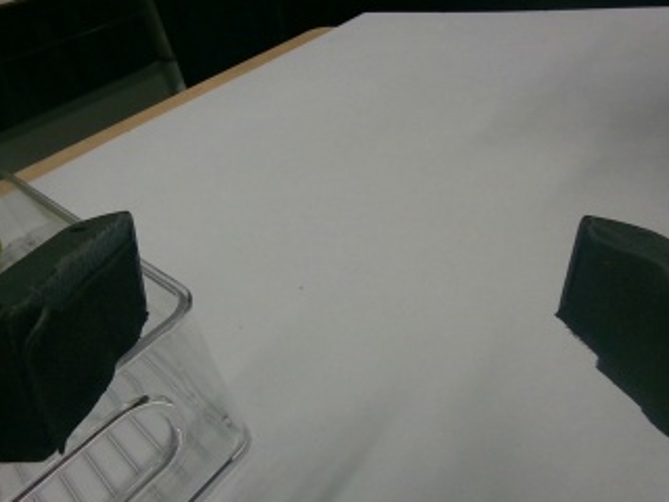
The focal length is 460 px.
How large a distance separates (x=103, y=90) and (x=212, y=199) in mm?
1683

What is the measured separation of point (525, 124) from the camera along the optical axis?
0.33 meters

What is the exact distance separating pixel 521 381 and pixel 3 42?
187.6 cm

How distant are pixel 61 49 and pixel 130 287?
1.90 m

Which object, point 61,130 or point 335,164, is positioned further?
point 61,130

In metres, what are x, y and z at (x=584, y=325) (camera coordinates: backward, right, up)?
(-0.088, 0.048, -0.014)

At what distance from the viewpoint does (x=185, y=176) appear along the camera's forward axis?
0.35m

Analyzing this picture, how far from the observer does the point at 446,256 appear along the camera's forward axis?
0.23 meters

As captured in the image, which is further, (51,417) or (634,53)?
(634,53)

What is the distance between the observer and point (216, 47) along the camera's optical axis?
2.35 metres

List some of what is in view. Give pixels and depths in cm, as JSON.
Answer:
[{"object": "tray", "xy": [180, 411], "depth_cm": 13.4}]

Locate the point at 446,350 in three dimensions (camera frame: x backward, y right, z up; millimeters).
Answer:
(-188, 46, -41)

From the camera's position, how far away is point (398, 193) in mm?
284

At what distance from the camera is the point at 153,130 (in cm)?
43.6

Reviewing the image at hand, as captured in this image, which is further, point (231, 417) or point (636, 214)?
point (636, 214)

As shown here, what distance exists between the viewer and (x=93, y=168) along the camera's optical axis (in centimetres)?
38.8

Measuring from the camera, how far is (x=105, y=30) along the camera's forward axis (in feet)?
5.45

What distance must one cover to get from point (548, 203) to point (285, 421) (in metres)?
0.18
